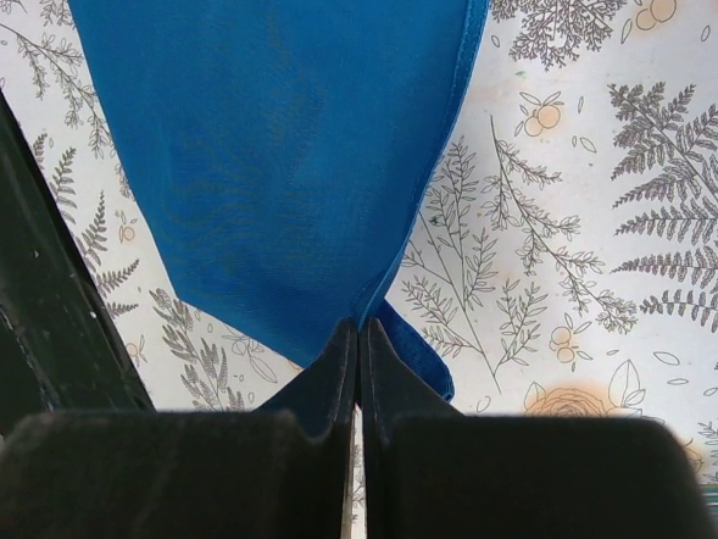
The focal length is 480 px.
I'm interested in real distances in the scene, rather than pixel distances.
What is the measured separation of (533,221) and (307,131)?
113 mm

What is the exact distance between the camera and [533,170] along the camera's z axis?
0.220 metres

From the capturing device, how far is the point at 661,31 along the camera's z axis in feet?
0.644

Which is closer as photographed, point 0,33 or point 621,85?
point 621,85

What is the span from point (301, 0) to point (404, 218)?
100mm

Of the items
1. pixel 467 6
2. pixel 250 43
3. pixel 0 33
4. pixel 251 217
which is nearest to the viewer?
pixel 467 6

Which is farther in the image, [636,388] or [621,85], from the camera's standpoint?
[636,388]

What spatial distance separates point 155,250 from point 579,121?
0.232 metres

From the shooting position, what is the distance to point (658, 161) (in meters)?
0.208

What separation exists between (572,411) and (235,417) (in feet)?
0.816

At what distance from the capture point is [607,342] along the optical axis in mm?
231

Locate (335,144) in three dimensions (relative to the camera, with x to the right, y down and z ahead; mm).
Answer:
(-10, -54, 208)

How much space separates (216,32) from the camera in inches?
8.36

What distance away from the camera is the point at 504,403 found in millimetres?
251

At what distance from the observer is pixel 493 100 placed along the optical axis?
0.217m

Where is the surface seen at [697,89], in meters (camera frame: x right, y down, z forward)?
(0.143, -0.076, 0.198)

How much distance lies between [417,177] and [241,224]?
88mm

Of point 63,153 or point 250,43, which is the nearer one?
point 250,43

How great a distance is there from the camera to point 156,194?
24.7cm

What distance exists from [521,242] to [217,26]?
171 mm

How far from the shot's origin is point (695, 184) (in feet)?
0.678

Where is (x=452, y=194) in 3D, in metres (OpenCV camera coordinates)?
(0.045, -0.036, 0.231)

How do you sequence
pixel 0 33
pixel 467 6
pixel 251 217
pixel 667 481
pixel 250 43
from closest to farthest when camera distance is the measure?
pixel 667 481 < pixel 467 6 < pixel 250 43 < pixel 251 217 < pixel 0 33
